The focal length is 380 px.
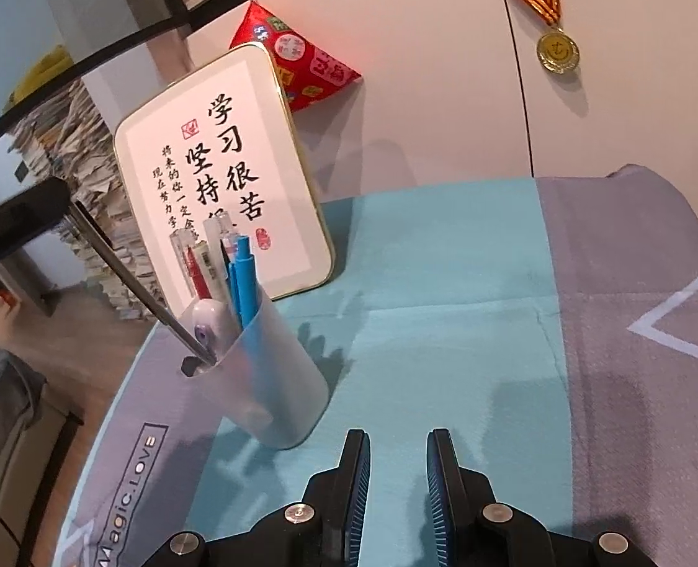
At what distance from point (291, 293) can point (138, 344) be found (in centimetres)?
141.3

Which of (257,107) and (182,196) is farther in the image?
(182,196)

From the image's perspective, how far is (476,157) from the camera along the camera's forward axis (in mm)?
567

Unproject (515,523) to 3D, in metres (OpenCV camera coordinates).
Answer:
(0.034, 0.050, 0.063)

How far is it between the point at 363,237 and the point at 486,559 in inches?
13.44

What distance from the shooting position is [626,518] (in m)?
0.127

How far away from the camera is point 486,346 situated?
0.240 m

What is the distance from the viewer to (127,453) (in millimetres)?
291

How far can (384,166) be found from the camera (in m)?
0.638

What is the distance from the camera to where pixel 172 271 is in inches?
14.56

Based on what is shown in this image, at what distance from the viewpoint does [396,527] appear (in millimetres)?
175

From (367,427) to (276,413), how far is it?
0.194 ft

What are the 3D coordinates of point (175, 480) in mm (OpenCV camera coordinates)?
(-143, 148, 252)

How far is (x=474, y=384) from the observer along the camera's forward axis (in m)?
0.223

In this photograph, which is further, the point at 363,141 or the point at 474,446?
the point at 363,141

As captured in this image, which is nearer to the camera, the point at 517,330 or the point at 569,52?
the point at 517,330

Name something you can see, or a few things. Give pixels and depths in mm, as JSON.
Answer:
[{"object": "table", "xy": [453, 303], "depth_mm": 278}, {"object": "red cloth pouch", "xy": [304, 61], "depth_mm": 469}, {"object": "white framed sign", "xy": [230, 167], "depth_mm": 329}, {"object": "pen cup", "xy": [267, 378], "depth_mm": 205}, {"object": "gold medal", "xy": [557, 50], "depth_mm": 383}]

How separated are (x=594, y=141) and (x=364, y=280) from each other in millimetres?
431
